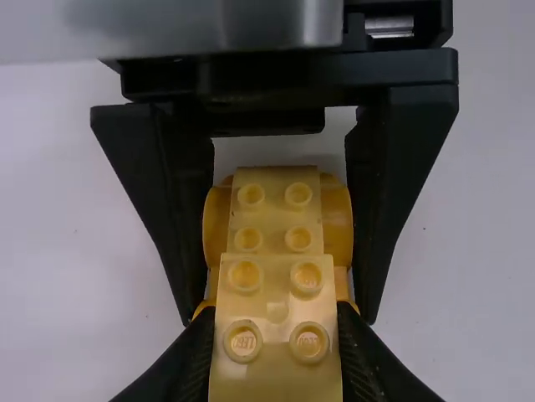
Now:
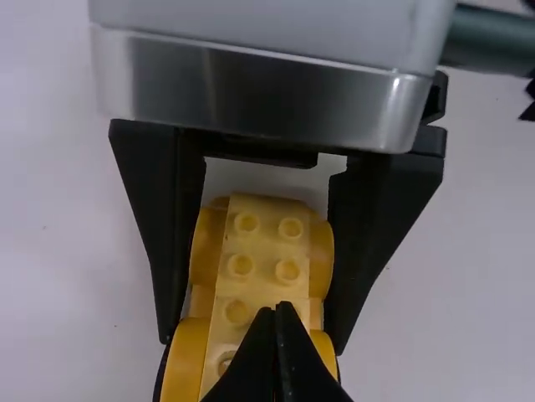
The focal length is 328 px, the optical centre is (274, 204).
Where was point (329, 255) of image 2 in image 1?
[350, 220]
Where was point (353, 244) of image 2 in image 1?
[370, 202]
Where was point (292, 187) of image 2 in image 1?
[310, 157]
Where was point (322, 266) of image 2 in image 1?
[343, 232]
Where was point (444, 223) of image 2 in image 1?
[488, 170]
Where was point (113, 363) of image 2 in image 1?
[150, 353]
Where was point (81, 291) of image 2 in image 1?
[114, 287]
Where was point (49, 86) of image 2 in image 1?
[67, 100]
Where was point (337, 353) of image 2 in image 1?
[369, 323]
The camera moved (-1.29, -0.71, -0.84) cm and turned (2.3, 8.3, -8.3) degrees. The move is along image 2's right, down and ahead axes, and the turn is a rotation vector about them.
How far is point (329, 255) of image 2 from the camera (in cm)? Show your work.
Same point in image 1: (350, 220)
Lens distortion: small
With the camera's turn undone = (350, 220) rotated by (-2.3, -8.3, 8.3) degrees = (298, 240)
Shift in x = 298 - 329 = -31 px
Pixels from centre = 298 - 274 = 24 px
Depth = (focal length * move right - pixels from centre * move ahead) / shift = (328 * (-1.29) - 24 * (-0.84)) / (-31) = (-423.12 - (-20.16)) / (-31) = -402.96 / (-31) = 13.0 cm
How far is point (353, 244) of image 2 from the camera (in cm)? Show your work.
Same point in image 1: (370, 202)
Lens distortion: small
With the camera's turn undone = (370, 202) rotated by (-2.3, -8.3, 8.3) degrees = (319, 225)
Shift in x = 319 - 353 = -34 px
Pixels from centre = 319 - 274 = 45 px
Depth = (focal length * move right - pixels from centre * move ahead) / shift = (328 * (-1.29) - 45 * (-0.84)) / (-34) = (-423.12 - (-37.8)) / (-34) = -385.32 / (-34) = 11.3 cm
